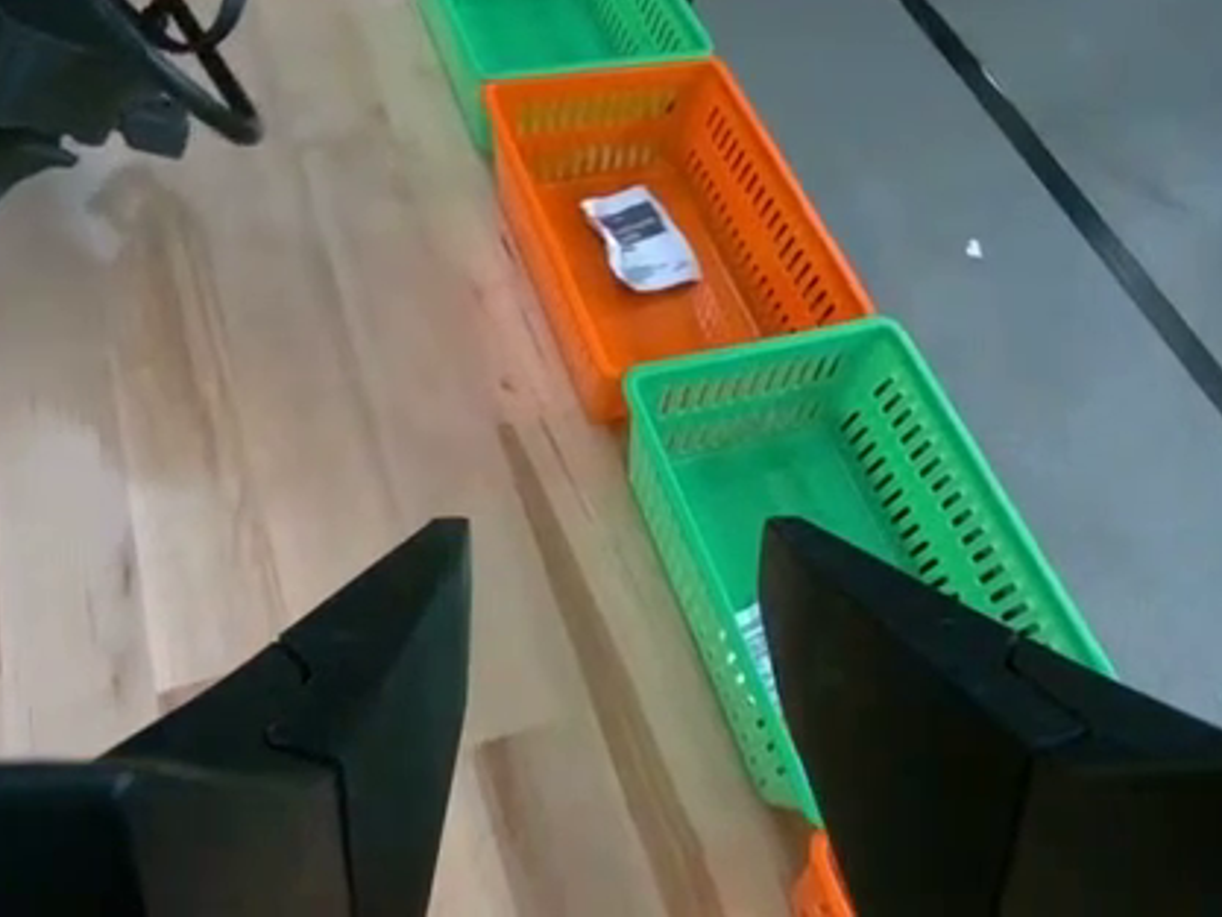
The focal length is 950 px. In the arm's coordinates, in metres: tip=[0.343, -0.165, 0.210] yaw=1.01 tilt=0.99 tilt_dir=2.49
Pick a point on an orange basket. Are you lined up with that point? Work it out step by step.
Orange basket: at (675, 212)
Going straight down, the gripper lands at: (482, 870)
Error right in the image ≈ 0.078 m
Error up in the image ≈ 0.274 m
Image right, in the arm's axes = (cos(yaw), sin(yaw)) = (cos(1.01), sin(1.01)) = (0.532, 0.847)
Image up, in the arm's axes = (-sin(yaw), cos(yaw)) = (-0.847, 0.532)
Move = error right · image right + error up · image up = 0.078 · (0.532, 0.847) + 0.274 · (-0.847, 0.532) = (-0.191, 0.212) m
New position = tip + move = (0.343, -0.165) + (-0.191, 0.212) = (0.152, 0.047) m
Length of the move = √((-0.191)² + 0.212²) = 0.285 m
Lined up (within 0.02 m)? 0.285 ≥ 0.02, so no
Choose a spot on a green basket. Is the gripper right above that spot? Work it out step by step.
Green basket: at (780, 464)
Going straight down, the gripper lands at: (482, 870)
Error right in the image ≈ 0.112 m
Error up in the image ≈ 0.145 m
Image right, in the arm's axes = (cos(yaw), sin(yaw)) = (cos(1.01), sin(1.01)) = (0.532, 0.847)
Image up, in the arm's axes = (-sin(yaw), cos(yaw)) = (-0.847, 0.532)
Move = error right · image right + error up · image up = 0.112 · (0.532, 0.847) + 0.145 · (-0.847, 0.532) = (-0.063, 0.172) m
New position = tip + move = (0.343, -0.165) + (-0.063, 0.172) = (0.280, 0.007) m
Length of the move = √((-0.063)² + 0.172²) = 0.183 m
Lined up (within 0.02 m)? 0.183 ≥ 0.02, so no
